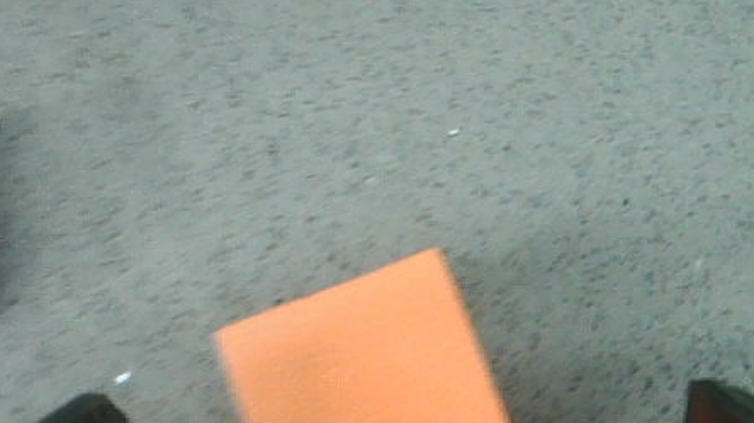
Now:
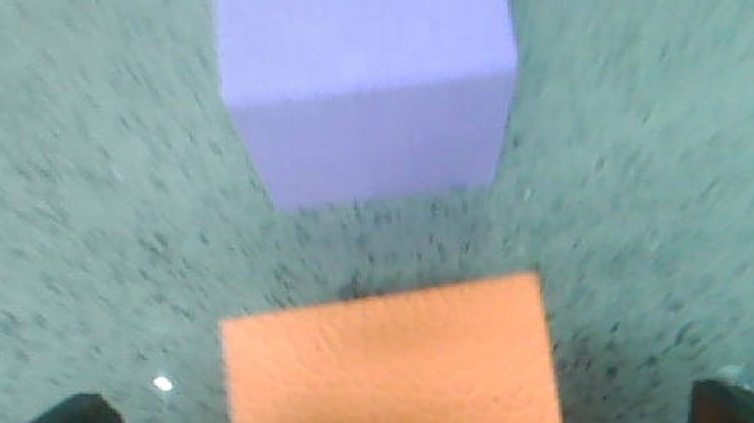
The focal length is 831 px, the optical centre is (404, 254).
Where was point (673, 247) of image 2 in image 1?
[137, 373]
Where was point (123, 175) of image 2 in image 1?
out of view
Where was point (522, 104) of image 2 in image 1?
[17, 264]
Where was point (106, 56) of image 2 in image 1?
out of view
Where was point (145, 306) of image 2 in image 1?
out of view
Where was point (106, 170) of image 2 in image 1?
out of view
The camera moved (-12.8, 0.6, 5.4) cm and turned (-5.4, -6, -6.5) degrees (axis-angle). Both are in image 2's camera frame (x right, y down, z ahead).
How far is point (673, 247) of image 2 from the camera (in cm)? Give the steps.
Match in image 1: (137, 373)
Lens distortion: small
Corrected for the turn = (137, 373) rotated by (5.4, 6, 6.5) degrees = (225, 267)
Parallax in x = 225 − 673 = -448 px
Pixels from centre = 225 − 404 = -179 px
Depth = (focal length × move right − pixels from centre × move ahead) ÷ parallax = (831 × (-12.8) − (-179) × 5.4) ÷ (-448) = (-10636.8 − (-966.6)) ÷ (-448) = -9670.2 ÷ (-448) = 21.6 cm
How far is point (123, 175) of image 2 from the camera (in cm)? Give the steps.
Match in image 1: out of view, so can't triangulate
Depth by eye ≈ 22.8 cm
